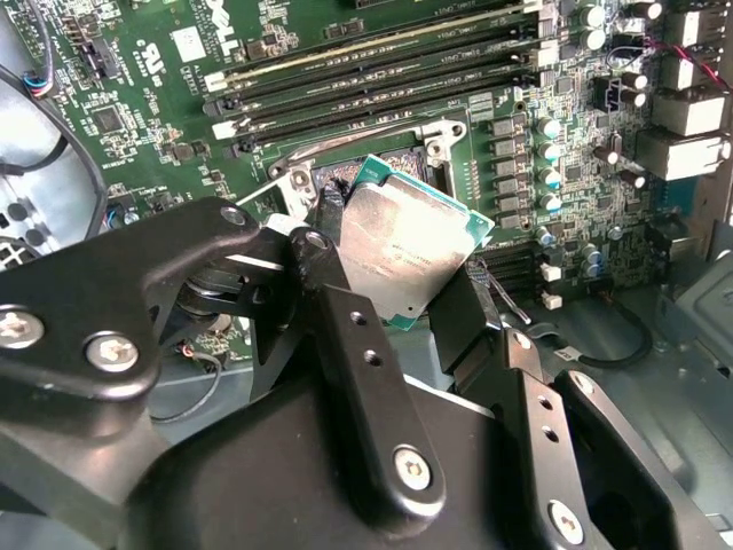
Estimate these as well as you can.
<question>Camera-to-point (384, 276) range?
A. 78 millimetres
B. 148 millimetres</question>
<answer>B</answer>
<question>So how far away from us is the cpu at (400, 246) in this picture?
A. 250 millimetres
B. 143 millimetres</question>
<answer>B</answer>
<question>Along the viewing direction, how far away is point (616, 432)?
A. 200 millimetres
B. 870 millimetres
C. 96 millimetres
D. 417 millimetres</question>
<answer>C</answer>
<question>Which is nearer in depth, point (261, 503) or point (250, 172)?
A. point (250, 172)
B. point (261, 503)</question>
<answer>B</answer>
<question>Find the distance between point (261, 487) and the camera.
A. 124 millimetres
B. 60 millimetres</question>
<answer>B</answer>
